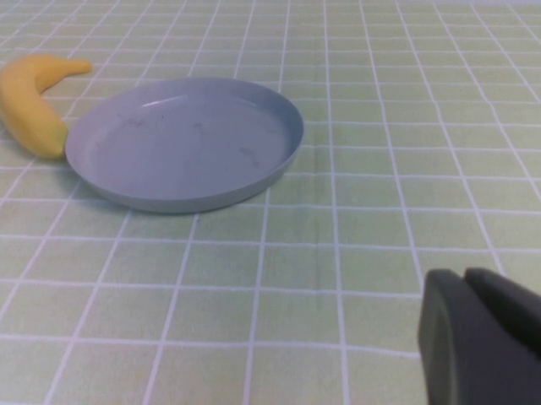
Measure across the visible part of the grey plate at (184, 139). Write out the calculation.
Physical size ≈ 18.5 cm
Edge pixels: (65, 145), (299, 145)
Size in pixels = 299 - 65 = 234 px
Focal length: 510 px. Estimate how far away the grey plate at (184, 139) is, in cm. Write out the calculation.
Distance from the camera = focal length · physical size / size in pixels = 510 · 18.5 / 234 = 40.3 cm
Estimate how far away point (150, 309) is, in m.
0.301
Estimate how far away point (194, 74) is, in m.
0.544
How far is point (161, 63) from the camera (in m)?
0.565
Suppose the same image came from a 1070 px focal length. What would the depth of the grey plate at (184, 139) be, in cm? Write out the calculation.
Distance from the camera = focal length · physical size / size in pixels = 1070 · 18.5 / 234 = 84.6 cm
